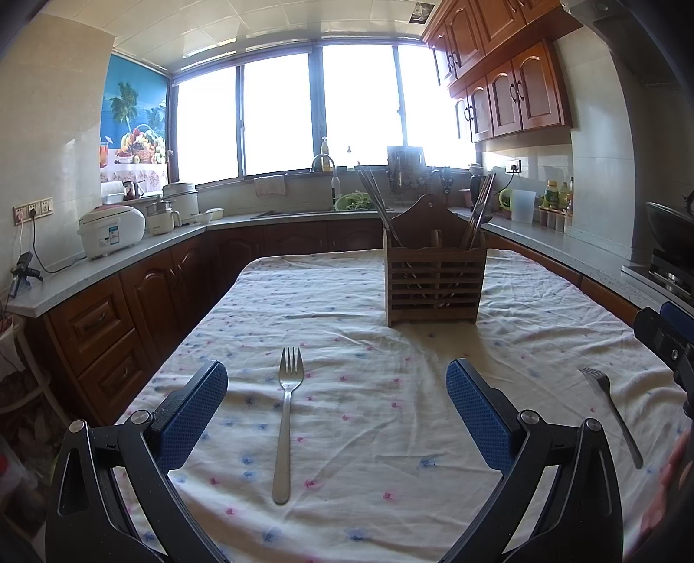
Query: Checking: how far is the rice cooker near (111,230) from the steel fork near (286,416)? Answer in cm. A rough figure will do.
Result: 118 cm
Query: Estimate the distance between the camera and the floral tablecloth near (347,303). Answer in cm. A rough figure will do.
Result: 45 cm
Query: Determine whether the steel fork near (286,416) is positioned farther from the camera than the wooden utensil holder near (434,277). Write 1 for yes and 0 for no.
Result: 0
